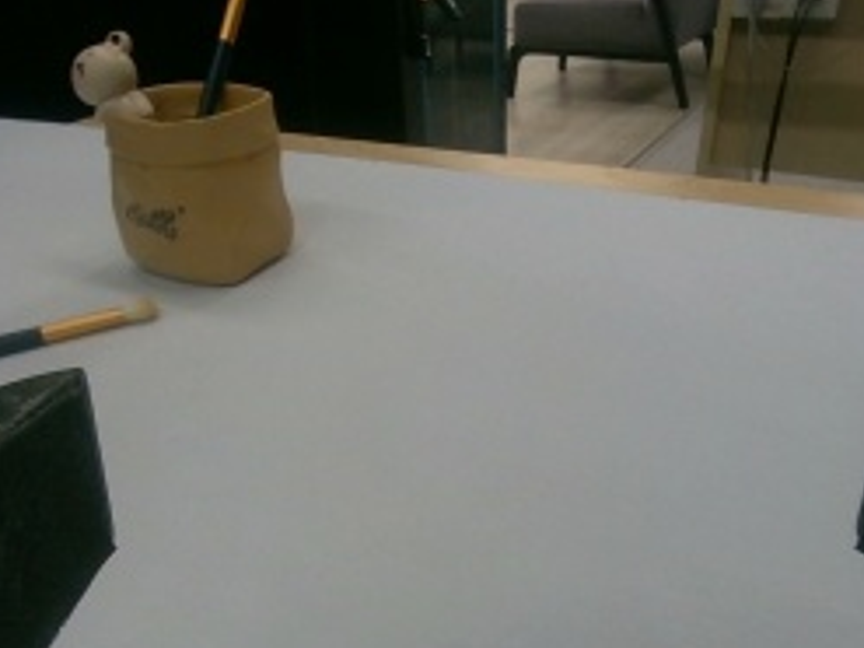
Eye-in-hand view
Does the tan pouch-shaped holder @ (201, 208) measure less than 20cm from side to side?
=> Yes.
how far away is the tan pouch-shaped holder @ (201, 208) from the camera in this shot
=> Close to 33.7cm.
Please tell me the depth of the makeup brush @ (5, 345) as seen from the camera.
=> Estimated at 31.7cm.
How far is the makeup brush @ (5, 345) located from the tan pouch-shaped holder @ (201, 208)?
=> About 10.1cm apart.
